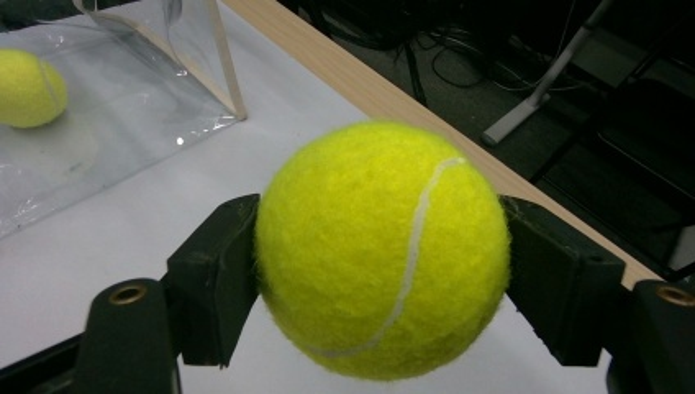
Question: How far from the camera would you say the ball @ (381, 247) is?
Options: 6.9 centimeters | 15.0 centimeters | 3.2 centimeters
Answer: 6.9 centimeters

Question: Pick the nearer of point (274, 69) and point (679, 168).
Options: point (274, 69) | point (679, 168)
Answer: point (274, 69)

Question: In the actual world, point (274, 69) is how far from the ball @ (381, 247)?
Options: 42.1 centimeters | 152.1 centimeters | 80.0 centimeters | 289.1 centimeters
Answer: 42.1 centimeters

Question: Who is nearer to the camera, point (422, 230) or point (248, 204)?
Options: point (248, 204) | point (422, 230)
Answer: point (422, 230)

